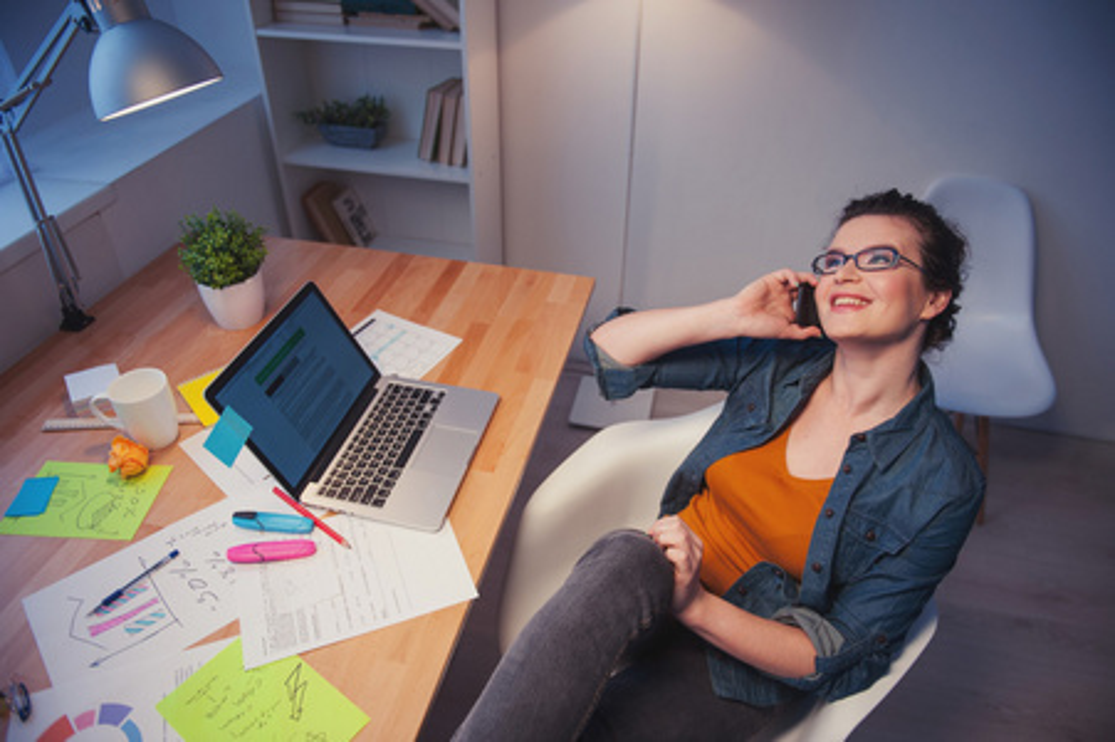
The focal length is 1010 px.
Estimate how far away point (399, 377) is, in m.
1.292
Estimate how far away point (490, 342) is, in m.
1.378
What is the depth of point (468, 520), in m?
1.107
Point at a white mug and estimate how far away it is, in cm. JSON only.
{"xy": [142, 406], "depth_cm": 115.5}
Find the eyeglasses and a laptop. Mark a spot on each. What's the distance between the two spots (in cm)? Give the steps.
Eyeglasses: at (861, 260), depth ≈ 108.3 cm
Laptop: at (349, 419), depth ≈ 120.5 cm
Gap across the image ≈ 60.1 cm
Depth gap = 120.5 - 108.3 = 12.2 cm
Distance = √(gap across the image² + depth gap²) = √(60.1² + 12.2²) = 61.3 cm
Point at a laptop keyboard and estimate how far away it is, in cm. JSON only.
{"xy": [381, 446], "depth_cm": 118.5}
